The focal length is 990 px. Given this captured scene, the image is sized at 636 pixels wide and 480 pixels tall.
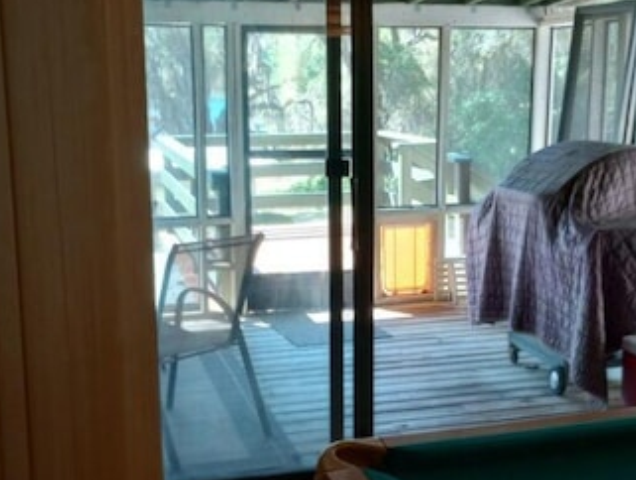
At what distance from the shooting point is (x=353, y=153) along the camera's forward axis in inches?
141

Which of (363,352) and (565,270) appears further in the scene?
(565,270)

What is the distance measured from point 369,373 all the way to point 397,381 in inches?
55.8

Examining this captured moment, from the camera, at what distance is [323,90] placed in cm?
355

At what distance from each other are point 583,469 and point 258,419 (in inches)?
84.8

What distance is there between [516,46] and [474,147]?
807 millimetres

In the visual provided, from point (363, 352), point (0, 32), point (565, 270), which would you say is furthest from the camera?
point (565, 270)

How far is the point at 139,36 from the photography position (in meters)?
3.20

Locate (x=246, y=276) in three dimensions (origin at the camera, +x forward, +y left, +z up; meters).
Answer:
(3.69, 0.26, -0.14)

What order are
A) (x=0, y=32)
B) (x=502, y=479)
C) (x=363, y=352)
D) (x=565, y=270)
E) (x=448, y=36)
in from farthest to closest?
(x=448, y=36) > (x=565, y=270) > (x=363, y=352) > (x=0, y=32) > (x=502, y=479)

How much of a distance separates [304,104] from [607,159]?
205 cm

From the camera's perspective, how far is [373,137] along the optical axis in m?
3.59

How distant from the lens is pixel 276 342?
12.4 feet

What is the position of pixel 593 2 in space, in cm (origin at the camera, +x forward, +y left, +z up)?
(663, -186, 160)

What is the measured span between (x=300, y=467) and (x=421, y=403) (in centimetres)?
114

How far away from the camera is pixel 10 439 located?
3272 millimetres

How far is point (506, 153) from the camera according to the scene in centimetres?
735

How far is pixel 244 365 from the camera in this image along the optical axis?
12.4ft

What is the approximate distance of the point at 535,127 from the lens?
7.33 meters

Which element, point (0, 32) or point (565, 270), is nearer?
point (0, 32)

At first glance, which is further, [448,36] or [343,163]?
[448,36]

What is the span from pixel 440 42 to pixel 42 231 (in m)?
4.35

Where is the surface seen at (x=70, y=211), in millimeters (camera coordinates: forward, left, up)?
(3225, 774, 88)
